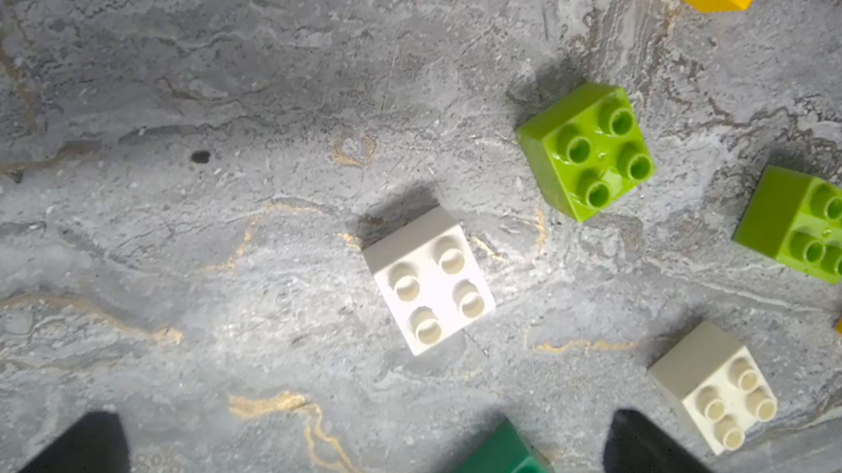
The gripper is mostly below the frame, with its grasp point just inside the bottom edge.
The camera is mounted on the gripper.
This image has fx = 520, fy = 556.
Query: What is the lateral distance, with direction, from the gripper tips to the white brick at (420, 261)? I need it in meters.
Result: Right: 0.016 meters
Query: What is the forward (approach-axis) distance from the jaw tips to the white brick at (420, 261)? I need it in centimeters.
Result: Around 7.1 centimeters
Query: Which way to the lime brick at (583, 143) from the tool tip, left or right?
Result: Right
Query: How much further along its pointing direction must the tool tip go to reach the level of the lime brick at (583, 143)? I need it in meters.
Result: Around 0.085 meters
